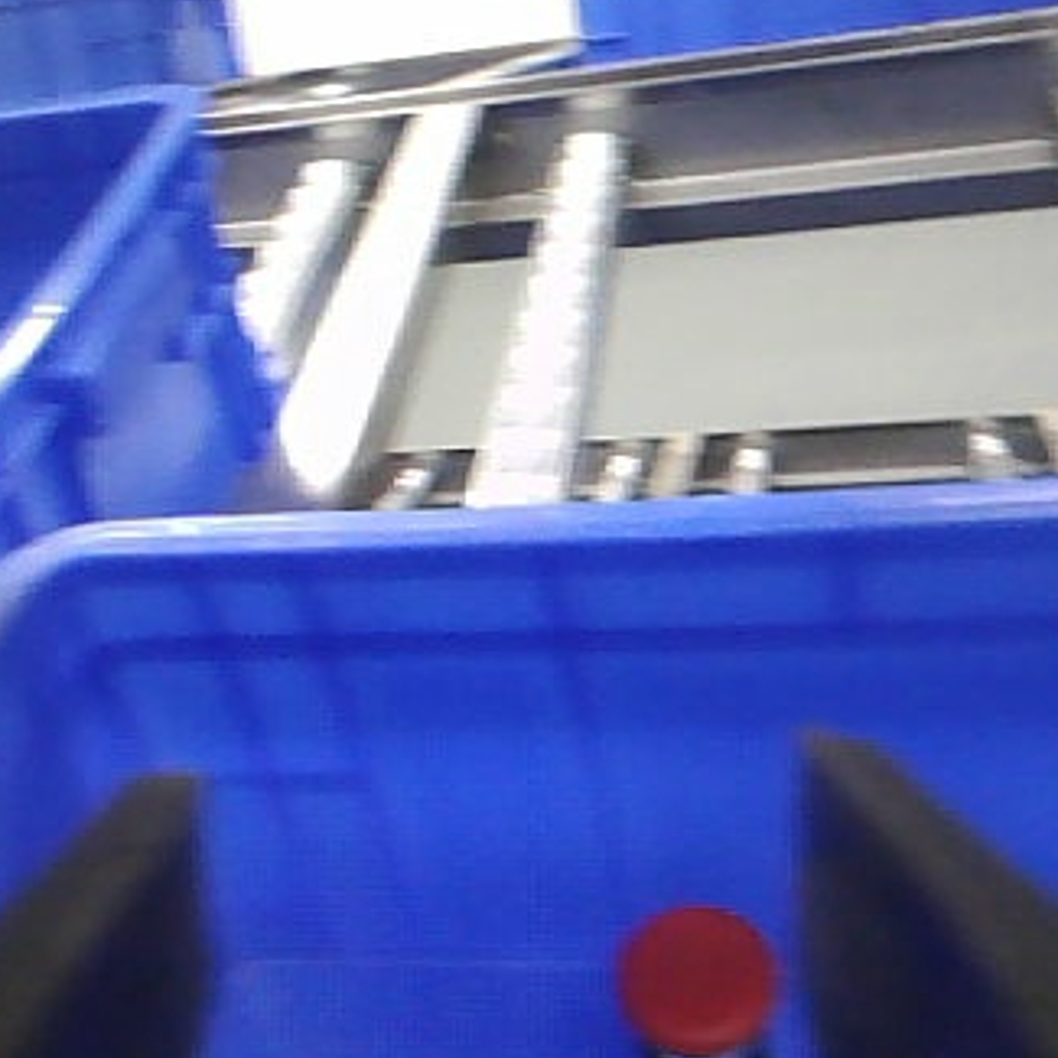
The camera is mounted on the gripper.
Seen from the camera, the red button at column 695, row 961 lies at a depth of 380 mm.
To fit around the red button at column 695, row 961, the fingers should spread 36 mm.
